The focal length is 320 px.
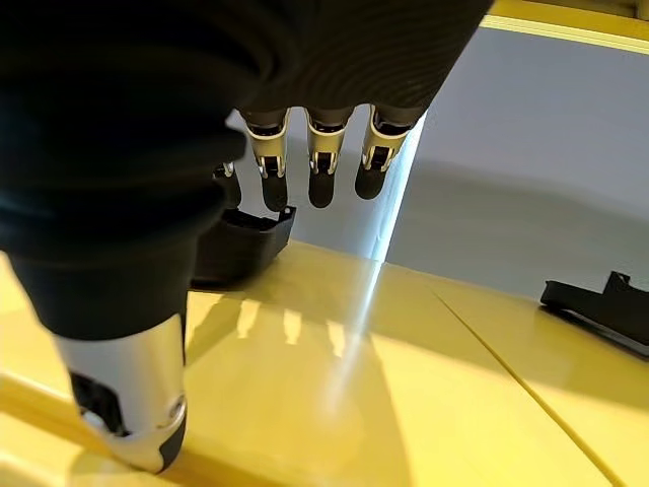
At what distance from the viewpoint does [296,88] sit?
80 mm

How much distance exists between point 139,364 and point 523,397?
0.167m

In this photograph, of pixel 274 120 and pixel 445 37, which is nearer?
pixel 445 37

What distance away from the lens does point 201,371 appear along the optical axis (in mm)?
120

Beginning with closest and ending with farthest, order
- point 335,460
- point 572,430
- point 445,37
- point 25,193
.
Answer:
point 25,193 < point 445,37 < point 335,460 < point 572,430

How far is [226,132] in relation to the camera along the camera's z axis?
0.184 feet

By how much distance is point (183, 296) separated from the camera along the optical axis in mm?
67

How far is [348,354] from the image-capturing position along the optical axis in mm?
155

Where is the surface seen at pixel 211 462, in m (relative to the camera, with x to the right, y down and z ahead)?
(-0.026, 0.055, 0.087)

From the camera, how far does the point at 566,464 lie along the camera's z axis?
0.116 m

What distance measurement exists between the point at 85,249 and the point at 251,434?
0.248ft

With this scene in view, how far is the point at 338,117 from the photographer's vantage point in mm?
140

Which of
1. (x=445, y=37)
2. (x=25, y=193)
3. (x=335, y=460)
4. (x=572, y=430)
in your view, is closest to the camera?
(x=25, y=193)

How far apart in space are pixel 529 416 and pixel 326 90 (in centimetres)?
15.5

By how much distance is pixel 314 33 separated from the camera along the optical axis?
64mm

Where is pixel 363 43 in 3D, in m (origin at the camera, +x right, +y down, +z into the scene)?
(0.011, -0.045, 0.067)

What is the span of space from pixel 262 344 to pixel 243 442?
56 millimetres

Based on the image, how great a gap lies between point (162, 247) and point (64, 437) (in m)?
0.076

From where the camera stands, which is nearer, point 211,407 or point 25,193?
point 25,193

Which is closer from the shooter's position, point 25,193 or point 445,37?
point 25,193

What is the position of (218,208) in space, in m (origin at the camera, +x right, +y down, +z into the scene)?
(-0.017, -0.010, 0.061)

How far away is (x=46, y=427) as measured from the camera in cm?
9.1

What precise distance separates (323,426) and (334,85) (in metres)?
0.103
